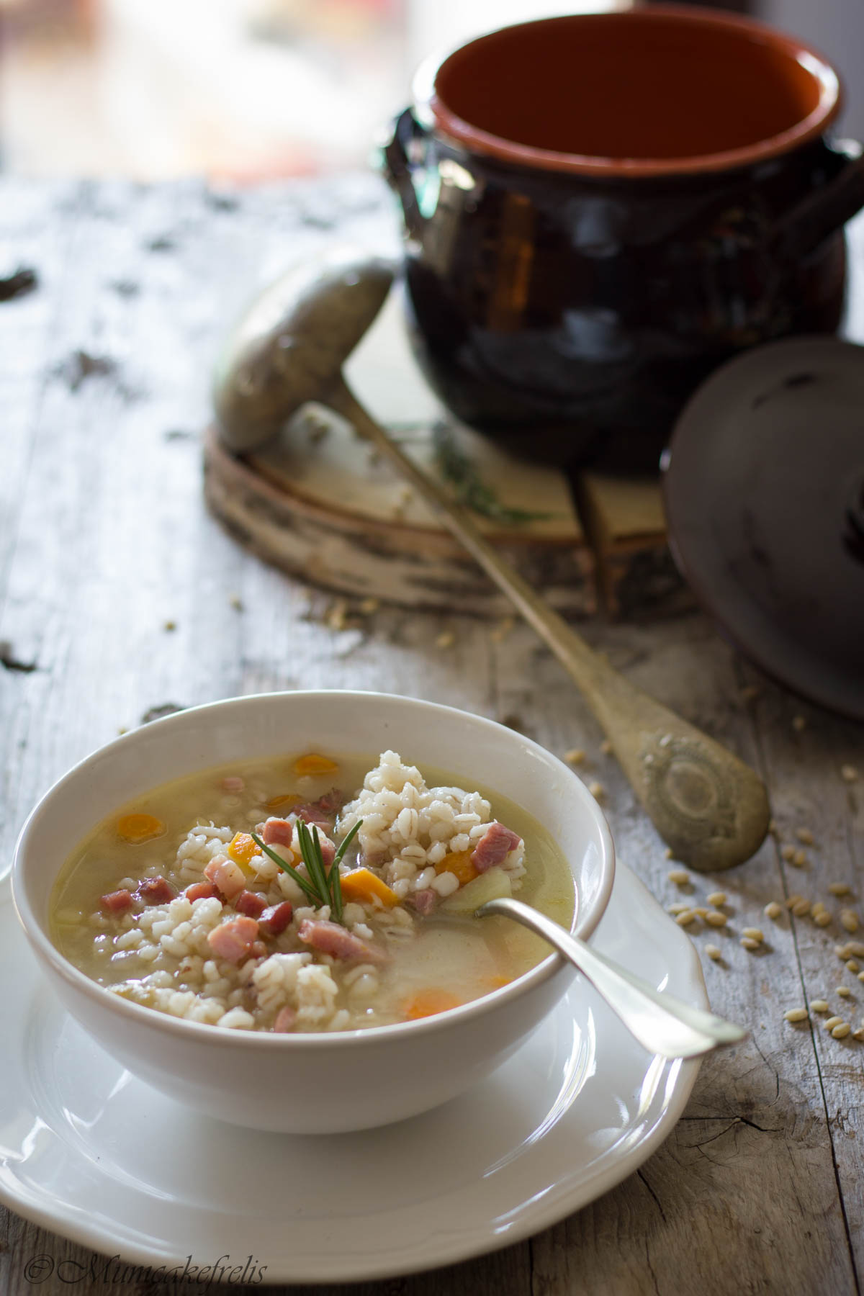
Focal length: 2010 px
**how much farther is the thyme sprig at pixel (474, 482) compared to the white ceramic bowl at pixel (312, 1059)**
0.310m

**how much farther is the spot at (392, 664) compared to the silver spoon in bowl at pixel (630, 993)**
0.270m

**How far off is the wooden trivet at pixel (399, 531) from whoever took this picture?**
0.766m

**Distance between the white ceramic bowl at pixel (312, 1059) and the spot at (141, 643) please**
0.303m

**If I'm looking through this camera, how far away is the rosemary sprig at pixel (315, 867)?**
0.526m

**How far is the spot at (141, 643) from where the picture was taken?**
0.754m

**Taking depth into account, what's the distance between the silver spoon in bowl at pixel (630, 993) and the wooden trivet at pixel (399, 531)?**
0.319m

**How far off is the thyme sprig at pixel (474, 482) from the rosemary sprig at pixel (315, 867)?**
0.294m

